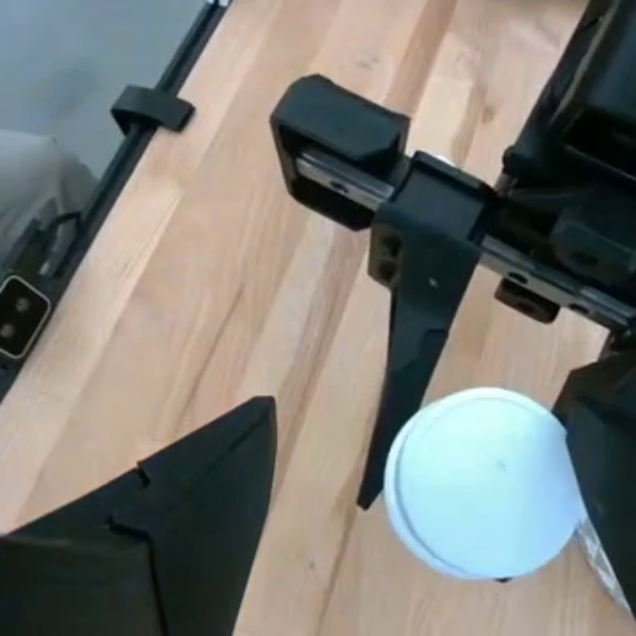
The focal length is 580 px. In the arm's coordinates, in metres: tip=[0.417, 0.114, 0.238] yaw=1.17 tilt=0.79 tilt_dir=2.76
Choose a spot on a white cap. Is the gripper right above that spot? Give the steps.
White cap: pixel (486, 509)
Where the gripper would land: (419, 422)
Offset right in the picture ≈ 0.012 m
Offset up in the picture ≈ -0.016 m
Picture right, in the arm's axes = (cos(yaw), sin(yaw)) = (cos(1.17), sin(1.17)) = (0.390, 0.921)
Picture up, in the arm's axes = (-sin(yaw), cos(yaw)) = (-0.921, 0.390)
Move = offset right × picture right + offset up × picture up = 0.012 × (0.390, 0.921) + (-0.016) × (-0.921, 0.390) = (0.019, 0.005) m
Target = tip + move = (0.417, 0.114) + (0.019, 0.005) = (0.436, 0.119) m
Distance to move = √(0.019² + 0.005²) = 0.01965 m
Lined up (within 0.02 m)? 0.01965 < 0.02, so yes
